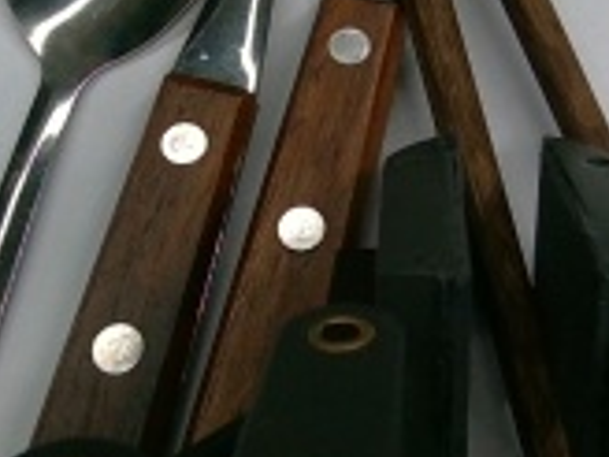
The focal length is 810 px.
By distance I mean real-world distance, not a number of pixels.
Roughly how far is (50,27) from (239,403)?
0.216 feet

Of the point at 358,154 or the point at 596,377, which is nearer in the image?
the point at 596,377

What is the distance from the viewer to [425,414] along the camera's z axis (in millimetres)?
74

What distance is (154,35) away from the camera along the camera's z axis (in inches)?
4.78

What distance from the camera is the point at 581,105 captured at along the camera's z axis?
0.305 ft

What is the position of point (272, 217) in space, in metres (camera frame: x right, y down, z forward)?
(-0.004, -0.002, 0.104)

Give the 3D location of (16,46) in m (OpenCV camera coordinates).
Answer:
(-0.042, -0.027, 0.124)

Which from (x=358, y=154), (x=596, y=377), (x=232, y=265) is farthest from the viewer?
(x=232, y=265)

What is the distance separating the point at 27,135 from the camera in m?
0.119

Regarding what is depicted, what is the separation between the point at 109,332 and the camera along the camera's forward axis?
10.2 centimetres

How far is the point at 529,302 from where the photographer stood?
0.295 ft

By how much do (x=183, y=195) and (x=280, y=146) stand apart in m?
0.014

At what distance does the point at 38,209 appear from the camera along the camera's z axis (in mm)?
117

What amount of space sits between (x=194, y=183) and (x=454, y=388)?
0.160 feet

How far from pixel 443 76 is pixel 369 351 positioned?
42mm

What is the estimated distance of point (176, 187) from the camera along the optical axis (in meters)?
0.108

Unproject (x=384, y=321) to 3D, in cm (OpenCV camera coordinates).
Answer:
(0.7, 0.8, 6.9)

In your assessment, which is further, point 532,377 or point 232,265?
point 232,265

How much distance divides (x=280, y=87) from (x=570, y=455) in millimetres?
67

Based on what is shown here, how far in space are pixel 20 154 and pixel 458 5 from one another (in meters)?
0.067

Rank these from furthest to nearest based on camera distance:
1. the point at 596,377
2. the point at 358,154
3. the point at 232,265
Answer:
the point at 232,265 > the point at 358,154 > the point at 596,377

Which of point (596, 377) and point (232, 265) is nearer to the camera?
point (596, 377)

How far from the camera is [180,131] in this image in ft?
0.361
